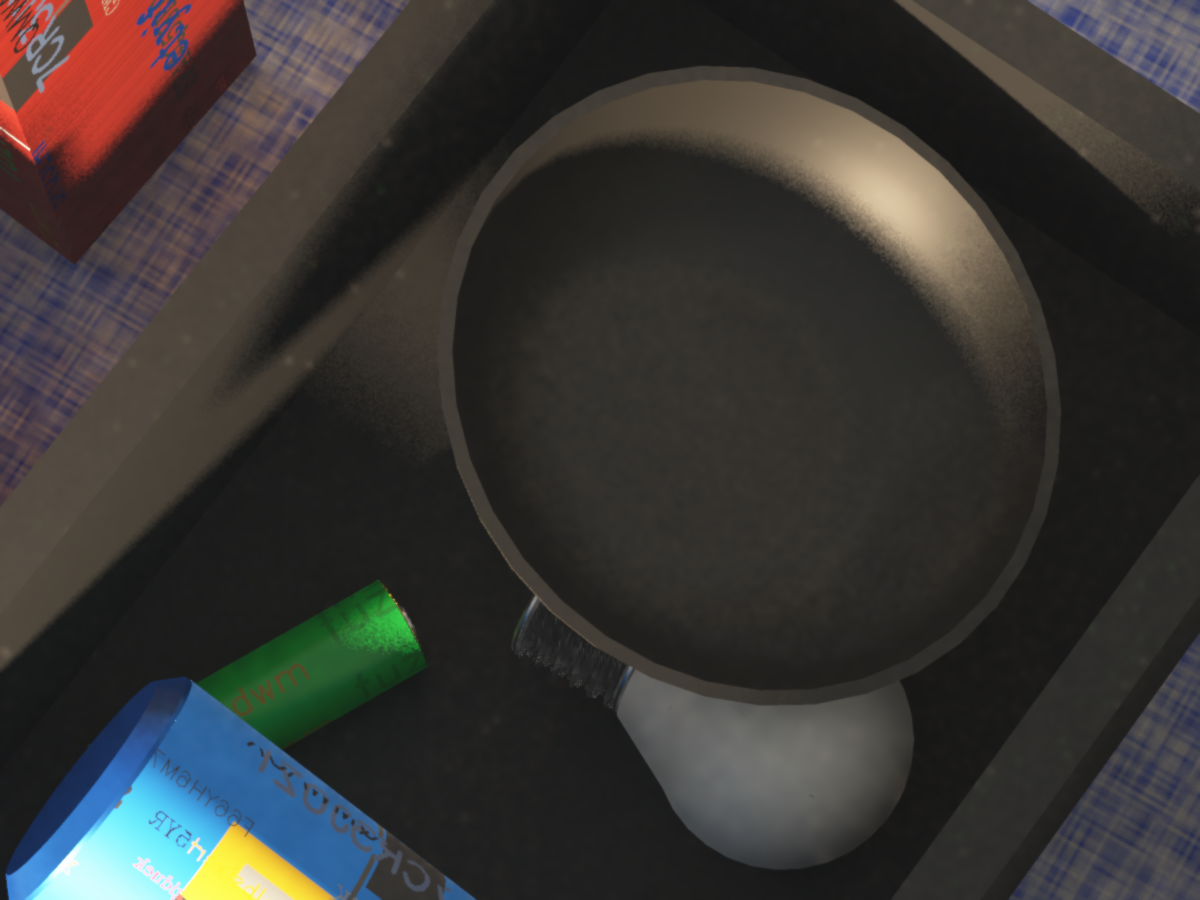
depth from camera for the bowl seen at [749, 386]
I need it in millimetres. 867
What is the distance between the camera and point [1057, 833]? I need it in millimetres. 887
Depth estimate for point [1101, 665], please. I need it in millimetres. 821
